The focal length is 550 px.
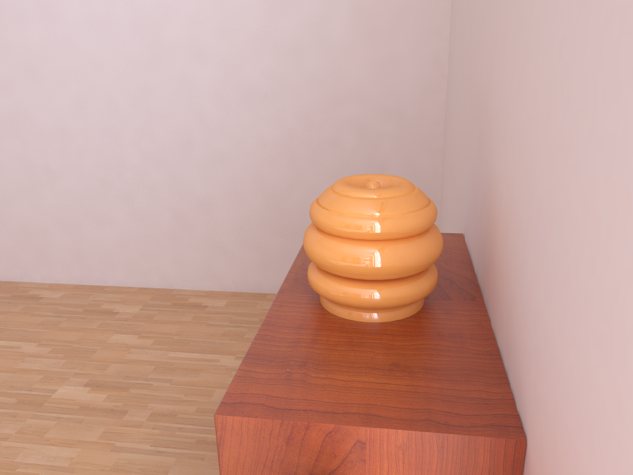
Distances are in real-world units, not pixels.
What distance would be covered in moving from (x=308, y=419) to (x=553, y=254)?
378mm

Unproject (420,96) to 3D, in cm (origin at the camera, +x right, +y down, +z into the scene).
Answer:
(42, -57, 220)

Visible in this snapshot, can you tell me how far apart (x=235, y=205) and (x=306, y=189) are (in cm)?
34

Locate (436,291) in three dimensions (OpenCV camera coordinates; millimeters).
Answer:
(243, 109, 1109)

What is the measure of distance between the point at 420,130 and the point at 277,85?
2.02 feet

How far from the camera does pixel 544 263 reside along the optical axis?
24.9 inches

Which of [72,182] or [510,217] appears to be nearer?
[510,217]

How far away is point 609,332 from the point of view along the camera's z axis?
0.44 metres

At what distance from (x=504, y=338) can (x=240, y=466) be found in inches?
17.4

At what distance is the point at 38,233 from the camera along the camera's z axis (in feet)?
8.78

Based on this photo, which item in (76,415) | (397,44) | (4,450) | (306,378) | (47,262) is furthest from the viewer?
(47,262)

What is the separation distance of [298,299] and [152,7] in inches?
66.7

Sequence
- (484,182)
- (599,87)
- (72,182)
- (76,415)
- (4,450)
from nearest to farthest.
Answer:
1. (599,87)
2. (484,182)
3. (4,450)
4. (76,415)
5. (72,182)

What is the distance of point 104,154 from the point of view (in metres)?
2.49

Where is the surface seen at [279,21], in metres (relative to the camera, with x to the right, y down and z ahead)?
(-0.15, -0.86, 2.19)

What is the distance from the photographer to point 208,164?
7.97 feet

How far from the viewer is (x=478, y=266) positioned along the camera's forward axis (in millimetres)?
1154

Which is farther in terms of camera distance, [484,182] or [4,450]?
[4,450]

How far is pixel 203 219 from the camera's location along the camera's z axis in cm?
252

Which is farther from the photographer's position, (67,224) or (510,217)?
(67,224)

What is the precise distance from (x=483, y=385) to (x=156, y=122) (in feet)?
6.54

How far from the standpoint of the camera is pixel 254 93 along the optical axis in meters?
2.30

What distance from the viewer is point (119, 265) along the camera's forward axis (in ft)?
8.75
